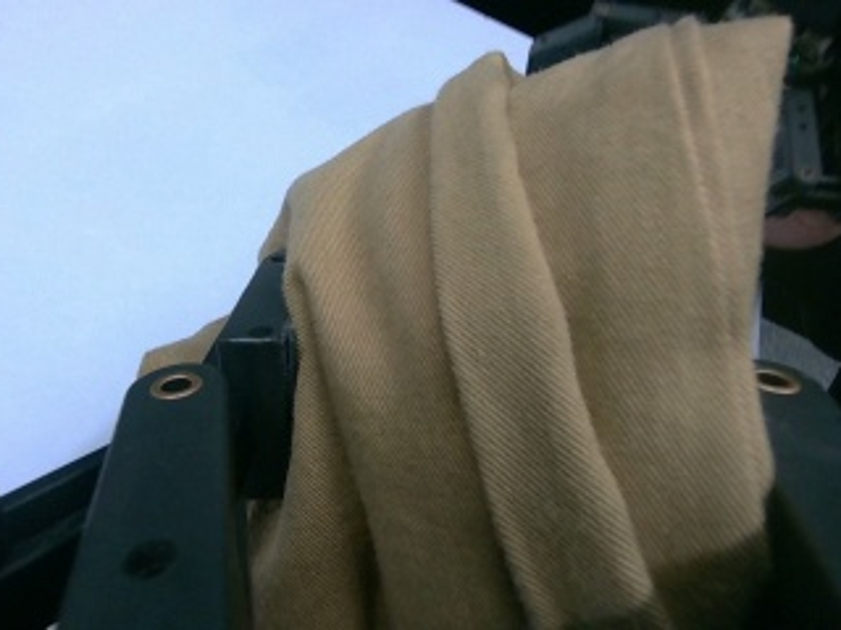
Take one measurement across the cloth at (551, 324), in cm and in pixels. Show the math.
Actual size ≈ 5.7 cm
Edge pixels: (293, 317), (750, 330)
Apparent size = √((750 − 293)² + (330 − 317)²) = 457 px
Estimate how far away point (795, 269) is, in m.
0.309
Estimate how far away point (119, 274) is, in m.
0.220
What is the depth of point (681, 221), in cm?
6.2
